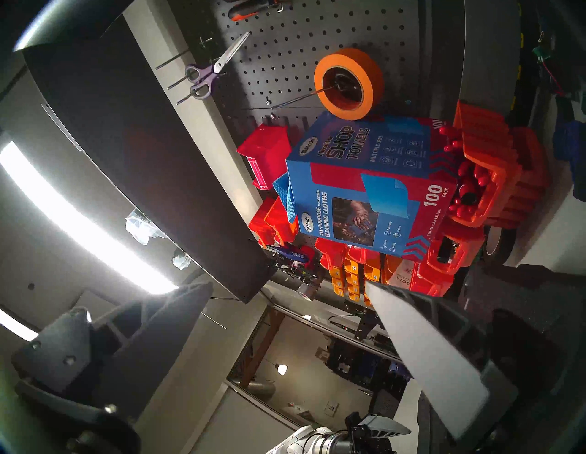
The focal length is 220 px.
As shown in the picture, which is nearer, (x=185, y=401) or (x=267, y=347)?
(x=185, y=401)

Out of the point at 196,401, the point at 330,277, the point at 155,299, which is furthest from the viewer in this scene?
the point at 196,401

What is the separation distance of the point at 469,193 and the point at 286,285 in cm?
168.6

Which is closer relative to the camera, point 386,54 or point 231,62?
point 386,54

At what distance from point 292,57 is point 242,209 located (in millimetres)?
973

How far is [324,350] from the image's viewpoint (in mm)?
4253

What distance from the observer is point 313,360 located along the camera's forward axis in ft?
16.68

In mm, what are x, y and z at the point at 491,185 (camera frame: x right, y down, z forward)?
(225, -44, 215)

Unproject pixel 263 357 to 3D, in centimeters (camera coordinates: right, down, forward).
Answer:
(-67.4, 345.5, 554.0)

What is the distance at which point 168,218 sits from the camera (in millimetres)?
736

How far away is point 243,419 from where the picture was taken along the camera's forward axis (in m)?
2.09

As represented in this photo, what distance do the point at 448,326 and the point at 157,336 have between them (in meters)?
0.09

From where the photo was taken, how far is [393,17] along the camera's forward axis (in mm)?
263

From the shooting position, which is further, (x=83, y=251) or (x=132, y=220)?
(x=83, y=251)

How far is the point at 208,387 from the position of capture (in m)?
2.33

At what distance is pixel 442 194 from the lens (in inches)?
10.39

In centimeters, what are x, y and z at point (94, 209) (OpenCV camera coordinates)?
(-131.8, -10.0, 133.0)

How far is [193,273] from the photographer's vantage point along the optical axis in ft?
4.65

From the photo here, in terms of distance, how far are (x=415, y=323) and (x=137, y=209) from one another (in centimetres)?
77.0

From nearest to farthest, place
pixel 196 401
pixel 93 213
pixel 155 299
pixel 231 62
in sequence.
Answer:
pixel 155 299
pixel 231 62
pixel 93 213
pixel 196 401

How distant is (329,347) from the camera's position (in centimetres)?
421.5

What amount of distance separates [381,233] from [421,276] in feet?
0.55

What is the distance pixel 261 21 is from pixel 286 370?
6.27 m
